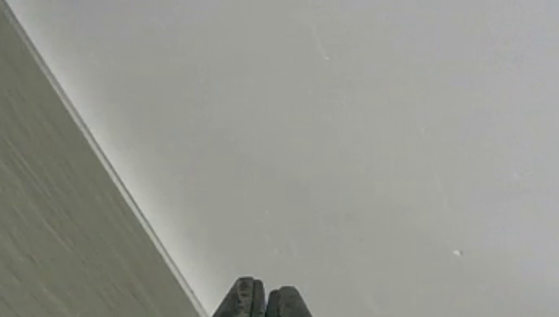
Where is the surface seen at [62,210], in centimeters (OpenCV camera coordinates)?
(-15.0, 3.6, 48.2)

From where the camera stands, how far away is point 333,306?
2.014 ft

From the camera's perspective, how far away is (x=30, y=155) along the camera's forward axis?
18.27 inches

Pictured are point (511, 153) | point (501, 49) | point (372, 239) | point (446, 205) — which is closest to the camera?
point (501, 49)

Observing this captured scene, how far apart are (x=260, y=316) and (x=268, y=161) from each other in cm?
41.4

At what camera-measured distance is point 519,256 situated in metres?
0.533

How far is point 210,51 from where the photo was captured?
1.581 feet

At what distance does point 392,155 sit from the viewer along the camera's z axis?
502mm

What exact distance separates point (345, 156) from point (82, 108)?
0.198 metres

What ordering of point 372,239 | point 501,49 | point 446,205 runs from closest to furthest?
point 501,49
point 446,205
point 372,239

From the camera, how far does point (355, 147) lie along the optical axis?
1.656 ft

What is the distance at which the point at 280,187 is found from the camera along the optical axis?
0.542 m

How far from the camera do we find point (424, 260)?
556mm

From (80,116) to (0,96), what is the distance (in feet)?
0.260

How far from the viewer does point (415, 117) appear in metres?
0.479

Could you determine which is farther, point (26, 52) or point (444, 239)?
point (444, 239)

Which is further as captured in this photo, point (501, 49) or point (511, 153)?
point (511, 153)

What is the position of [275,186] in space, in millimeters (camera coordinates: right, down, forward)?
(-3, 22, 542)

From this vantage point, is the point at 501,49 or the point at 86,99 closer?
the point at 501,49

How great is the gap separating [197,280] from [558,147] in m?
0.319

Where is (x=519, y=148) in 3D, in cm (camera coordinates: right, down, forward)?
(16.1, -0.6, 47.5)

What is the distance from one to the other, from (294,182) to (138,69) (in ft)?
0.466

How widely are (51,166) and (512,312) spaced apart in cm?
38.1
